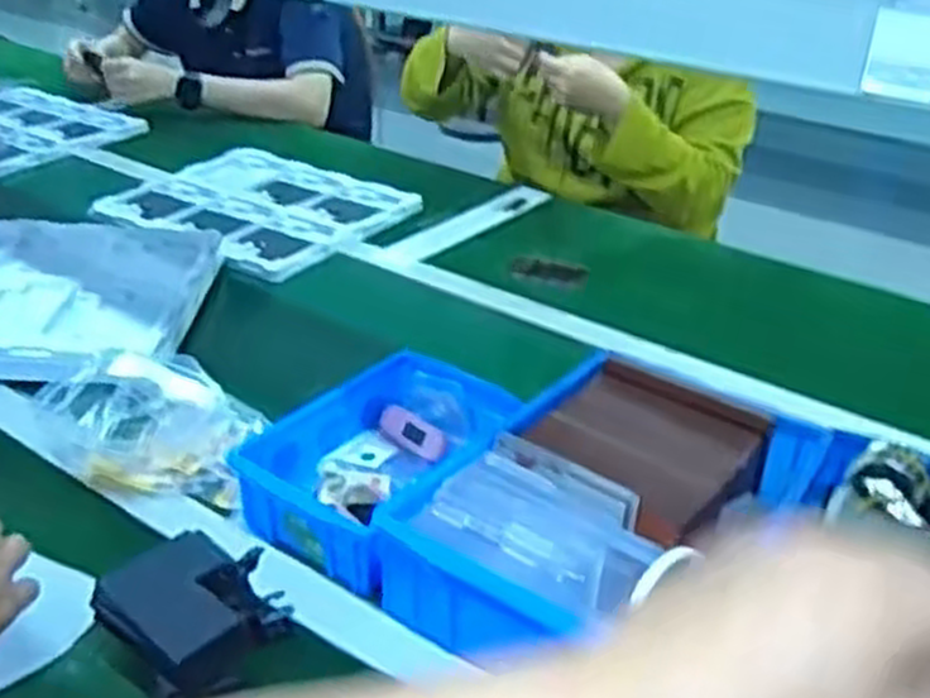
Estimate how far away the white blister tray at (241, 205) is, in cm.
124.7
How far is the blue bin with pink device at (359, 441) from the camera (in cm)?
73.1
